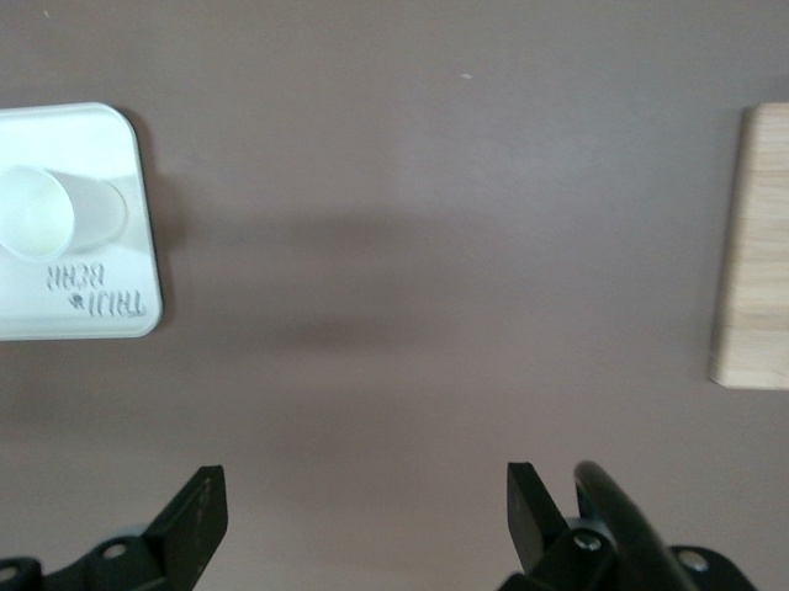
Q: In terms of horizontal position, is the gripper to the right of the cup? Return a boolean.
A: True
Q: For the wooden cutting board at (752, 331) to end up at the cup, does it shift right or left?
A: Left
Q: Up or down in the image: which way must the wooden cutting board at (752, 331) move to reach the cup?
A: Up
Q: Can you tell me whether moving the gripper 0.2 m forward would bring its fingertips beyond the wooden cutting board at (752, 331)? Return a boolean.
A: False
